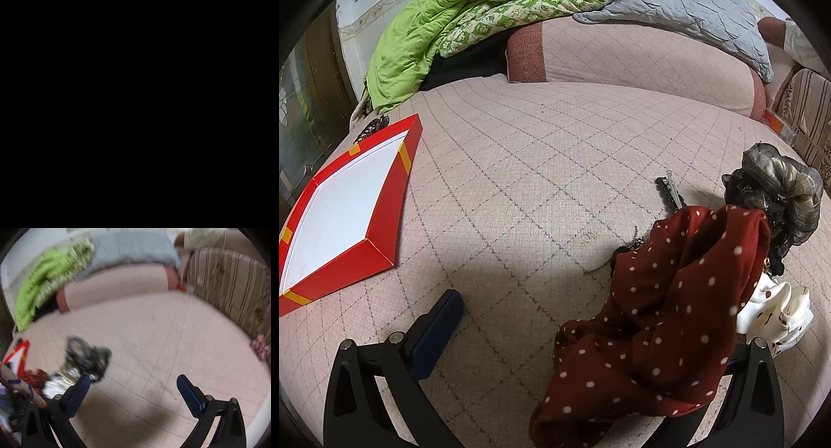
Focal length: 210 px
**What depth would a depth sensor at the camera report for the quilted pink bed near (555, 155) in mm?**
About 187 mm.

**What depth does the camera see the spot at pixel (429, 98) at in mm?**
About 360 mm.

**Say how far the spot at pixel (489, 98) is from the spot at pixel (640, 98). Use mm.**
About 275 mm.

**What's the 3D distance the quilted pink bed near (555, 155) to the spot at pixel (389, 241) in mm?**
About 157 mm.

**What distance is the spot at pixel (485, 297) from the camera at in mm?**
About 109 mm.

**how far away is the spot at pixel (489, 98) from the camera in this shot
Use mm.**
About 324 mm.

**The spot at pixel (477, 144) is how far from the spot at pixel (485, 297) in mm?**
About 174 mm.

